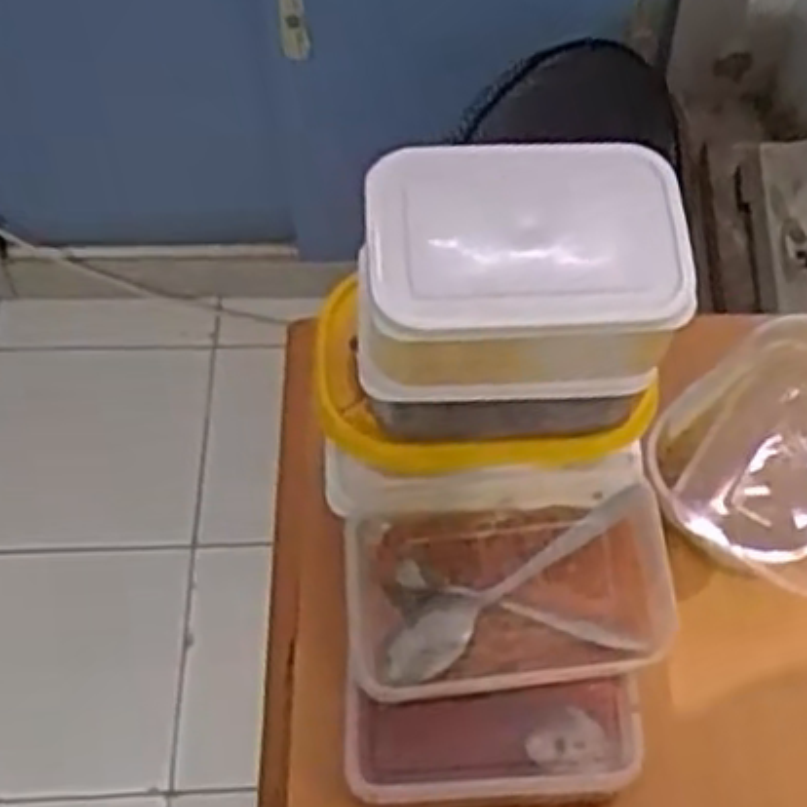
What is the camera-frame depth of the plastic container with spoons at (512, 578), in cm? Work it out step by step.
Opposite edges: (347, 620), (671, 576)
Physical span parallel to the image plane: about 18.2 cm
Span in the image = sqrt((671 - 347)^2 + (620 - 576)^2) = 327 px
Focal length: about 1270 px
Distance = focal length * physical span / span in the image = 1270 * 18.2 / 327 = 70.7 cm
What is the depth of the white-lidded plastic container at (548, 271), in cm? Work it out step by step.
Opposite edges: (357, 271), (696, 271)
Physical span parallel to the image plane: about 17.2 cm
Span in the image = 696 - 357 = 339 px
Distance = focal length * physical span / span in the image = 1270 * 17.2 / 339 = 64.4 cm
